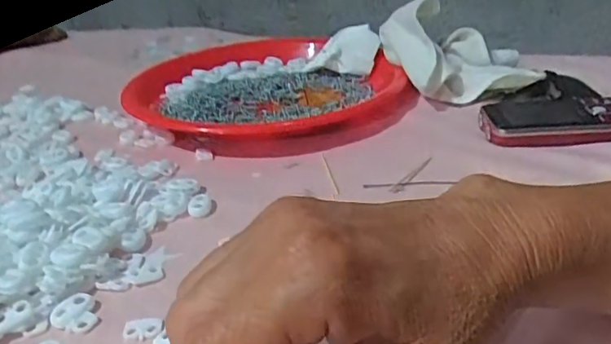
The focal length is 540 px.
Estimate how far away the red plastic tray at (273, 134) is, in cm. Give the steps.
Endpoints: (122, 108), (409, 79)
True span ≈ 27.0 cm
Span in pixels = sqrt((409 - 122)^2 + (108 - 79)^2) = 288 px
Distance = focal length * true span / span in pixels = 540 * 27.0 / 288 = 50.6 cm
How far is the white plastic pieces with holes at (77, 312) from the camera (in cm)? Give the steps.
Endpoints: (49, 317), (98, 317)
True span ≈ 2.4 cm
Span in pixels = 98 - 49 = 49 px
Distance = focal length * true span / span in pixels = 540 * 2.4 / 49 = 26.4 cm
